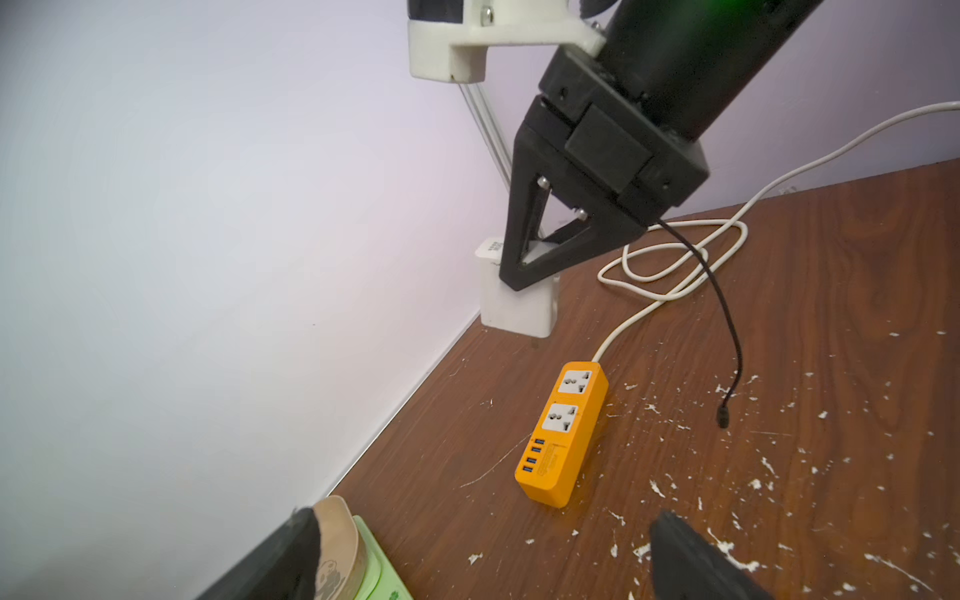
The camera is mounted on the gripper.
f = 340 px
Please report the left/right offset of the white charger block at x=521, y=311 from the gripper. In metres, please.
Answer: right 0.026 m
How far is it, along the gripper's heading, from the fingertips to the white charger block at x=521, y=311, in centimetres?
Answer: 13.0 cm
